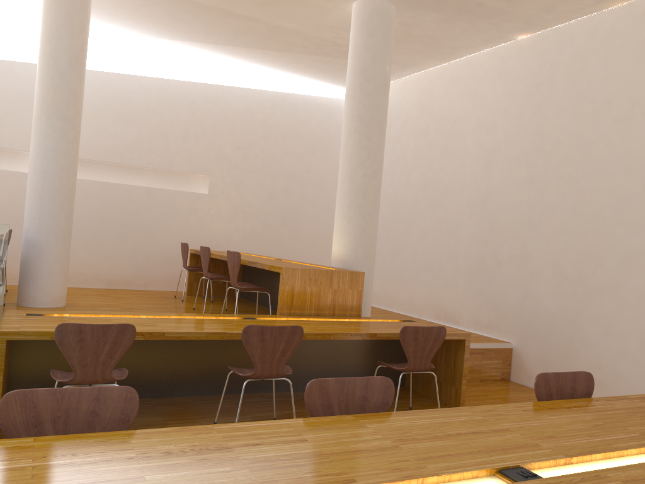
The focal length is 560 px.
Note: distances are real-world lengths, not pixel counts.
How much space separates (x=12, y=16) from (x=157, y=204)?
2.80 m

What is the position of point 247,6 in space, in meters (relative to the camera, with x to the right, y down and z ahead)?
(-0.78, -2.45, 5.82)

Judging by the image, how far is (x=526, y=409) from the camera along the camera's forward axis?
88.1 inches

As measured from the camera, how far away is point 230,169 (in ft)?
26.2

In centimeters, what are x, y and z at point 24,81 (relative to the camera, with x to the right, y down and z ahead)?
(-362, -195, 679)

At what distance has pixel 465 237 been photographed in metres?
6.31

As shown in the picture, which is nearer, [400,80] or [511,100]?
[511,100]

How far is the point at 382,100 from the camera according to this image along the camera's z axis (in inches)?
208

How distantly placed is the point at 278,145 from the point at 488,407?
6556 millimetres

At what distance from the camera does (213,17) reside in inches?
245

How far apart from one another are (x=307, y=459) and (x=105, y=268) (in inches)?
251

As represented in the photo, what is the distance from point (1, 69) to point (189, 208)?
9.08 feet

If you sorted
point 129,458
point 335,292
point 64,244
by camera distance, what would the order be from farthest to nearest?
point 64,244, point 335,292, point 129,458

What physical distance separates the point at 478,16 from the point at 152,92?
432 cm

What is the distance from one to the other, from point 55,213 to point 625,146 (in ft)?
16.7

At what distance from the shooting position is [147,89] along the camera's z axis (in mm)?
7431

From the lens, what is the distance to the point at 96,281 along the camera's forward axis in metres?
7.23

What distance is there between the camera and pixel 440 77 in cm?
694

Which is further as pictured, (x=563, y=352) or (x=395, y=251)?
(x=395, y=251)

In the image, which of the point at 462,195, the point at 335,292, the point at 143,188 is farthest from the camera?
the point at 143,188

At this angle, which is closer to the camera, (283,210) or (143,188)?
(143,188)

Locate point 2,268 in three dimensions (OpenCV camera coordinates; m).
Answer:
(-2.04, 0.17, 3.56)

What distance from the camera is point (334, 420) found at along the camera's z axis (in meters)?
1.89
